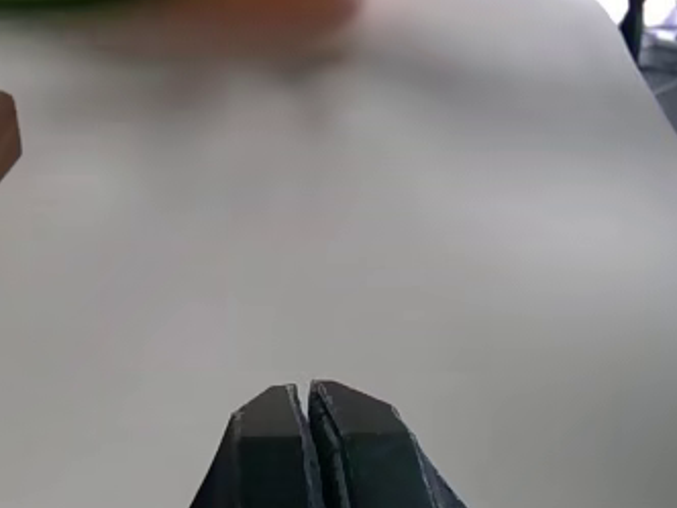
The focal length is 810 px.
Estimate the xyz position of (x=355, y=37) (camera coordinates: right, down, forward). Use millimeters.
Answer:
(7, -96, 378)

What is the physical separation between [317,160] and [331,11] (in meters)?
0.152

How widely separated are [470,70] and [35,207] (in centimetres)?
19.8

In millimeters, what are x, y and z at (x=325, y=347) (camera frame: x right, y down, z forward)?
(-3, 23, 199)

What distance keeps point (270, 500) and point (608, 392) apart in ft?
0.484

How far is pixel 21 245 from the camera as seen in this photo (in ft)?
0.730

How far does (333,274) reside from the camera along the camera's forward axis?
0.225 meters

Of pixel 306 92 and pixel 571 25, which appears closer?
pixel 306 92

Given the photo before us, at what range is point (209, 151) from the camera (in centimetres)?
27.7

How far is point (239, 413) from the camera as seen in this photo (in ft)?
0.284

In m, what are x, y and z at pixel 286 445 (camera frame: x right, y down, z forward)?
(-0.005, 0.019, 0.077)

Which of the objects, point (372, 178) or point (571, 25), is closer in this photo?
point (372, 178)

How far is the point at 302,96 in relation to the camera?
321 millimetres

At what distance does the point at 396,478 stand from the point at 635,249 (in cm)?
20.0

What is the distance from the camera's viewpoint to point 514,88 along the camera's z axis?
1.140 feet

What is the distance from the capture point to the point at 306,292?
0.715ft

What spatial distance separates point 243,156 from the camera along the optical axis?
27.8 centimetres

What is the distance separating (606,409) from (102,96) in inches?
8.32

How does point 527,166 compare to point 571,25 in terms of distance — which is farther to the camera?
point 571,25

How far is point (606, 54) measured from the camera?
1.279 feet

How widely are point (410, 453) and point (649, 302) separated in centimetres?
17.4
